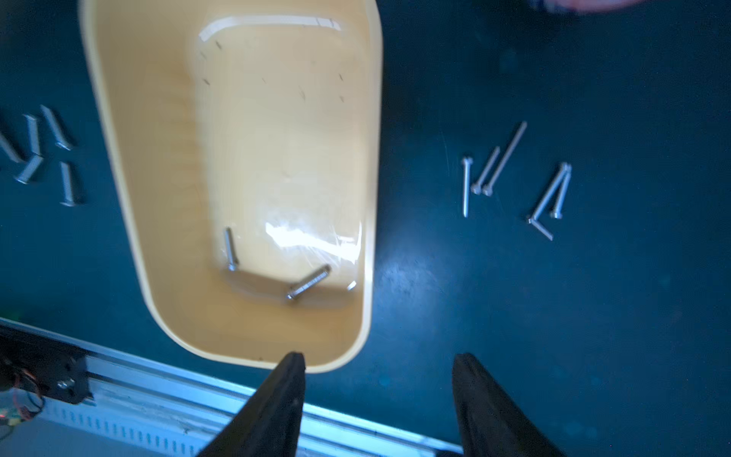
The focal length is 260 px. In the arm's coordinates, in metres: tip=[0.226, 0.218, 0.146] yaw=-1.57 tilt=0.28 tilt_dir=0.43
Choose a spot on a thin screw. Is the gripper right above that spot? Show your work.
Thin screw: at (524, 124)
Going straight down, the gripper lands at: (391, 250)
Offset right in the picture ≈ 0.097 m
Offset up in the picture ≈ 0.098 m
Picture right, in the arm's axes = (cos(yaw), sin(yaw)) = (cos(-1.57), sin(-1.57)) = (0.001, -1.000)
Picture up, in the arm's axes = (-sin(yaw), cos(yaw)) = (1.000, 0.001)
Move = offset right × picture right + offset up × picture up = 0.097 × (0.001, -1.000) + 0.098 × (1.000, 0.001) = (0.098, -0.097) m
Goal = tip + move = (0.226, 0.218) + (0.098, -0.097) = (0.324, 0.121) m
Length of the move = √(0.098² + (-0.097)²) = 0.138 m
Lined up (within 0.02 m)? 0.138 ≥ 0.02, so no
